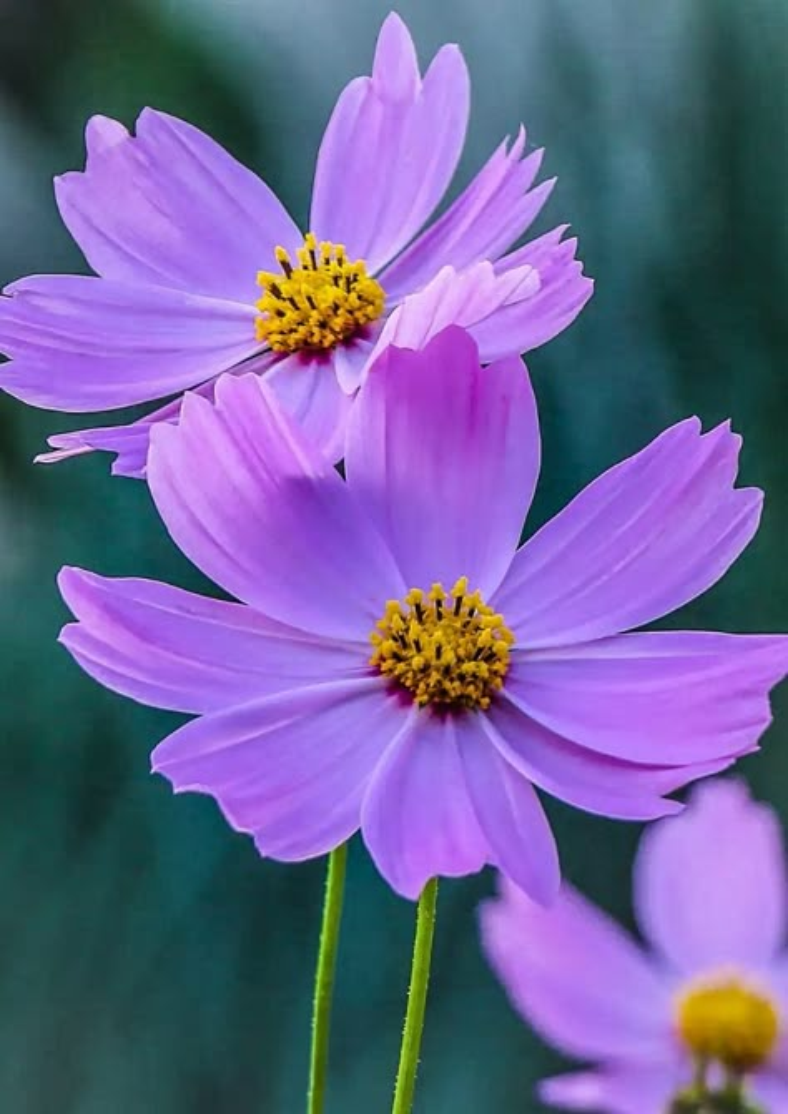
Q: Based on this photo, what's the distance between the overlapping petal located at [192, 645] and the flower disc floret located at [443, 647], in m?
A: 0.03 metres
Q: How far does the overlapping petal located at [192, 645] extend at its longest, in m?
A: 0.03 metres
